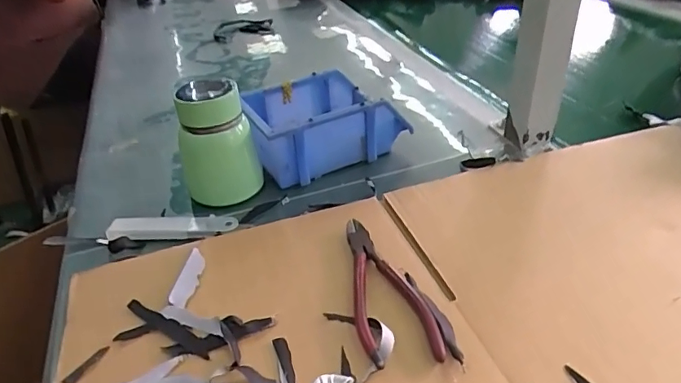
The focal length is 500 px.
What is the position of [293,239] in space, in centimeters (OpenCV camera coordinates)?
(-4.5, 4.6, 47.9)

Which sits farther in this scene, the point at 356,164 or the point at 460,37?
the point at 460,37

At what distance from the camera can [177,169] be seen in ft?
1.983

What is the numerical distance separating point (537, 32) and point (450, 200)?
19.4 cm

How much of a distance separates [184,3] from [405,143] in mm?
895

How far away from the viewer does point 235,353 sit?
367 millimetres

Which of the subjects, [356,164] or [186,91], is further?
[356,164]

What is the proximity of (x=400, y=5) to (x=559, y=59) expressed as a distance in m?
0.713

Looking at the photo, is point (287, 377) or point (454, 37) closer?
point (287, 377)

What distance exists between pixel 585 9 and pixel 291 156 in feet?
7.860

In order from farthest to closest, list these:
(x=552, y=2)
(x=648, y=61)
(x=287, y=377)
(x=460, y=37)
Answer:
1. (x=648, y=61)
2. (x=460, y=37)
3. (x=552, y=2)
4. (x=287, y=377)

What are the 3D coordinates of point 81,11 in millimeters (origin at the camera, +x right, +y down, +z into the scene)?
(-673, -470, 1289)

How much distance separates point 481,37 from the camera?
131.9 centimetres

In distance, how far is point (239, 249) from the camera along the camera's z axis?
482 mm

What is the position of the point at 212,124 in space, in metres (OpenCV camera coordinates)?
(-0.127, -0.066, 0.489)

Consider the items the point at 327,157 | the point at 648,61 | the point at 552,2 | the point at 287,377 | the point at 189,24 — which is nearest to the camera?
the point at 287,377

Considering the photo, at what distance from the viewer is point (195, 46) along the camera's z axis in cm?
96.6

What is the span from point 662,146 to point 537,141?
130mm

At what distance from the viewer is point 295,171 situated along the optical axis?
550 millimetres

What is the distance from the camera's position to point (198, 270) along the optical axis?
1.394 ft

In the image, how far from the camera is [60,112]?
1251 millimetres

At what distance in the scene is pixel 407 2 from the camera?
116.8cm

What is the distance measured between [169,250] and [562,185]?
386 millimetres
